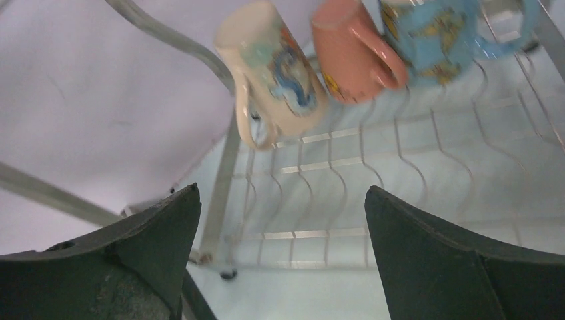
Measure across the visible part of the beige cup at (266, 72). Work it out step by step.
Physical span ≈ 8.6 cm
Edges: (234, 87), (304, 55)
Span in pixels = √((304 - 234)² + (87 - 55)²) = 77 px
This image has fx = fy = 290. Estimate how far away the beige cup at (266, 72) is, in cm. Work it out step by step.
Depth = focal length · physical span / span in pixels = 290 · 8.6 / 77 = 32.4 cm
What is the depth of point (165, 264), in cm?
10.6
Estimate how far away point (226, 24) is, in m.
0.310
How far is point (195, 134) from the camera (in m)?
0.564
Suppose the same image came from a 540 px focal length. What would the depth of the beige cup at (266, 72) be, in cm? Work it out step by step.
Depth = focal length · physical span / span in pixels = 540 · 8.6 / 77 = 60.3 cm
